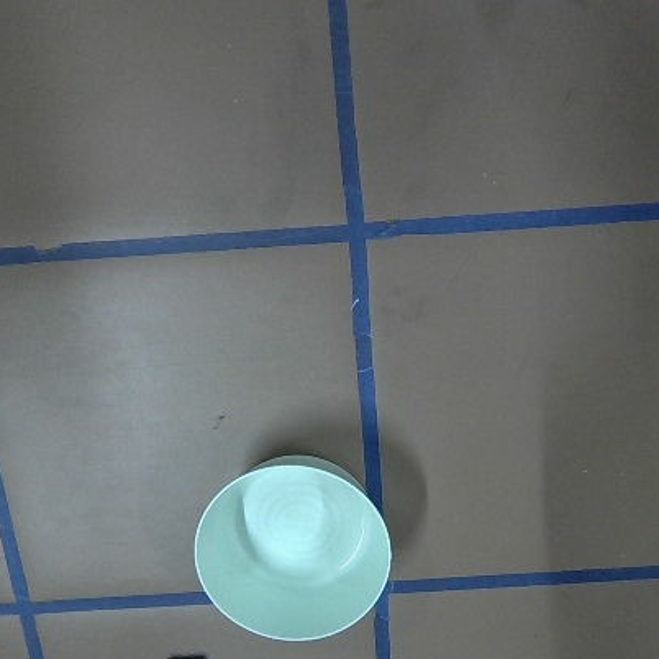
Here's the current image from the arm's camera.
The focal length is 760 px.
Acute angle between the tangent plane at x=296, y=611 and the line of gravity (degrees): 18
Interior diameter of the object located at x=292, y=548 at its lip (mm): 111
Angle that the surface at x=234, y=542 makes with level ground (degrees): 61
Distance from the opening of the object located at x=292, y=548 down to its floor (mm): 41
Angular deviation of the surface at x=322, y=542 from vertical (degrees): 88
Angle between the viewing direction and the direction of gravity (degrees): 13
